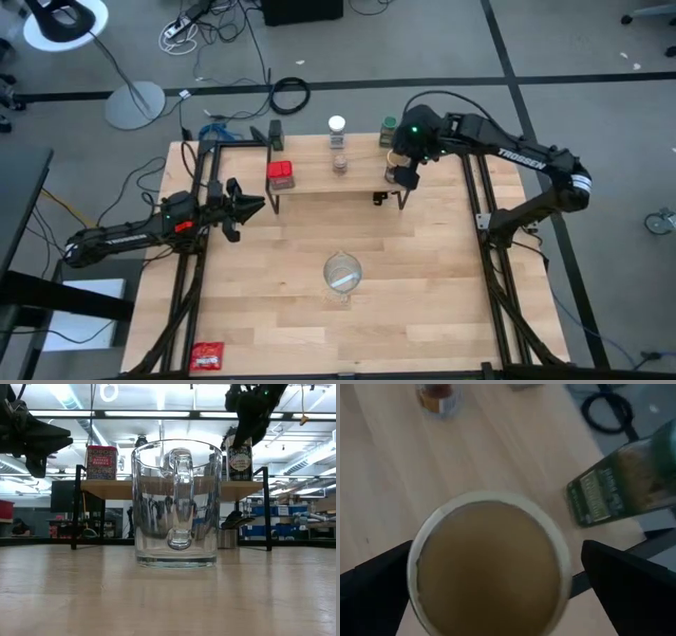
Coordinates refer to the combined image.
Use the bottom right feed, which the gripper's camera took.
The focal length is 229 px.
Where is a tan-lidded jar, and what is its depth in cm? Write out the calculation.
Location: (491, 568)
Edges: (407, 563), (570, 563)
Apparent size = 570 - 407 = 163 px
Real size ≈ 5.9 cm
Distance from the camera = focal length * real size / apparent size = 229 * 5.9 / 163 = 8.3 cm
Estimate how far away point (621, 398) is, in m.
1.374
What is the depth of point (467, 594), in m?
0.081
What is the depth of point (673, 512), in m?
1.267
